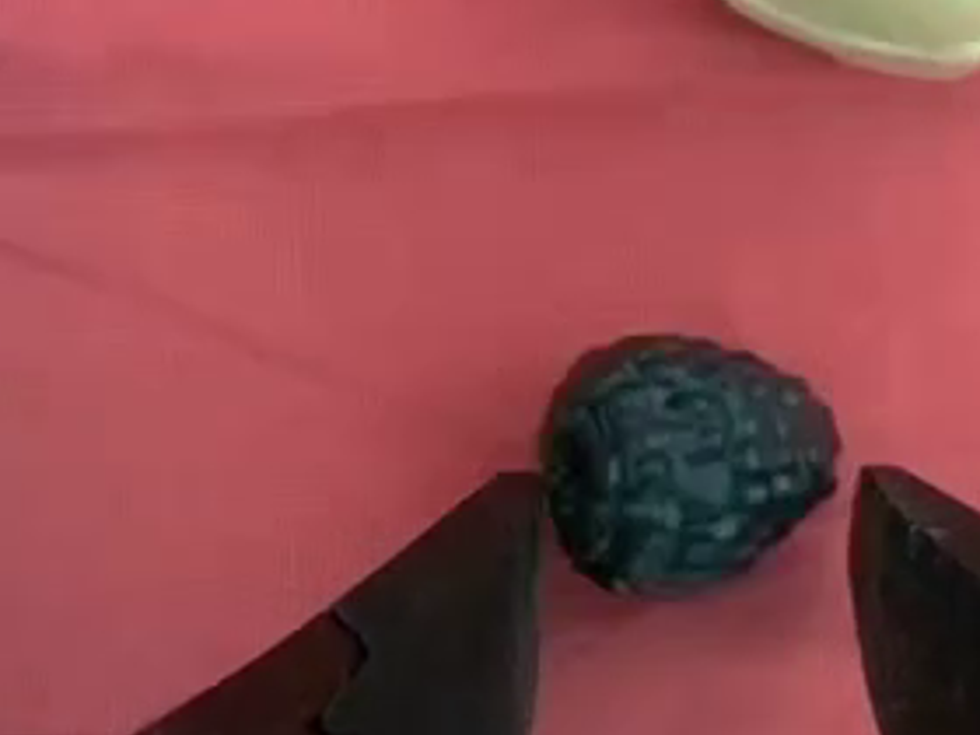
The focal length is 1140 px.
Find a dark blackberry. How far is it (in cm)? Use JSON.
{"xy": [687, 446], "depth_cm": 10.2}
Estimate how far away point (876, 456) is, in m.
0.118
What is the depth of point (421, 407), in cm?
11.5
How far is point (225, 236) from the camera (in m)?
0.114
